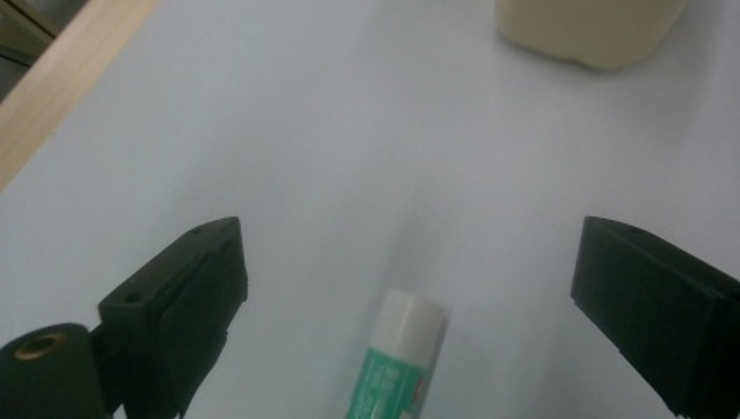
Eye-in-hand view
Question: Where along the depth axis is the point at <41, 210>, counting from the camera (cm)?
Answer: Close to 23.1 cm.

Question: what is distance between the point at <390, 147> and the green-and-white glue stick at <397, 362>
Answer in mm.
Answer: Estimated: 110 mm.

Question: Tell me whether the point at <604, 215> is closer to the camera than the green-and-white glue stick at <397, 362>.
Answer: no

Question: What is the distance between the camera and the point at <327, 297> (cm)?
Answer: It's about 18.5 cm away.

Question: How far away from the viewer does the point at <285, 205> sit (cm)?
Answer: The point at <285, 205> sits about 20.5 cm away.

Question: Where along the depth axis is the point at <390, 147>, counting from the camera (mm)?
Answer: 207 mm.

